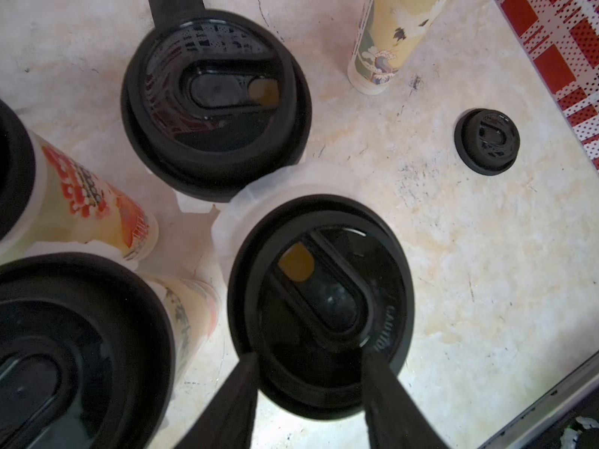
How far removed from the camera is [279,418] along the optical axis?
0.849 feet

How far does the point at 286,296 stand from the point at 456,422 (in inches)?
12.06

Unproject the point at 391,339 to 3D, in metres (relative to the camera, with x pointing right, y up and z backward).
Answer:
(0.038, -0.045, -0.104)

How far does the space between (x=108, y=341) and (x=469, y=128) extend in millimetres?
406

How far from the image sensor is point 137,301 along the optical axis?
107mm

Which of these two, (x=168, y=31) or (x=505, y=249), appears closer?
(x=168, y=31)

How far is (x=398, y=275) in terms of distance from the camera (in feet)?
0.348

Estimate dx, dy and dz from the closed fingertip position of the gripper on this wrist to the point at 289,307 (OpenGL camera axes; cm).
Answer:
(-0.8, 1.8, -0.6)

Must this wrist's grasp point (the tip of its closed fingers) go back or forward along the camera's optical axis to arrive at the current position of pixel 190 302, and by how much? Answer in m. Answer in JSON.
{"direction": "forward", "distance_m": 0.069}

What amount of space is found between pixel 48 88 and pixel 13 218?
27.8 centimetres

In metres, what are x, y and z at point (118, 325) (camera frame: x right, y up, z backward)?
(-0.066, -0.035, -0.096)

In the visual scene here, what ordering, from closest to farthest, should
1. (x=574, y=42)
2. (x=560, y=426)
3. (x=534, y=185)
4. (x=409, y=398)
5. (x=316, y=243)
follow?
(x=409, y=398), (x=316, y=243), (x=560, y=426), (x=534, y=185), (x=574, y=42)

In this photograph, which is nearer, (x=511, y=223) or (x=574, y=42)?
(x=511, y=223)

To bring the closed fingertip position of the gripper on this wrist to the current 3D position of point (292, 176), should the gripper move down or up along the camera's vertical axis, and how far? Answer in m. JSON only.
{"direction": "up", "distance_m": 0.071}

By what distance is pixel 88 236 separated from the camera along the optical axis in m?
0.165

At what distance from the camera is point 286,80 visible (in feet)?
0.363

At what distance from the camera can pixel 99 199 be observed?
173 mm

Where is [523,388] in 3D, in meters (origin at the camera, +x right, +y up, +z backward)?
(0.265, -0.182, -0.289)

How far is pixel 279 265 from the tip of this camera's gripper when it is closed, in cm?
3.7

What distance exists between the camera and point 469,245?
1.027ft

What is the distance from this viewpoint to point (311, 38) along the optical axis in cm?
34.1

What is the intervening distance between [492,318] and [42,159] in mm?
423

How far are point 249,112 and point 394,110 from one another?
11.34 inches

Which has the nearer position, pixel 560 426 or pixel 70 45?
pixel 560 426

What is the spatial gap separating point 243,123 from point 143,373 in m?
0.101

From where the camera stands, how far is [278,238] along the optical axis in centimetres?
10.2

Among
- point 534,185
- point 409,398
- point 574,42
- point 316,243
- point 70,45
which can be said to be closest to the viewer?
point 409,398
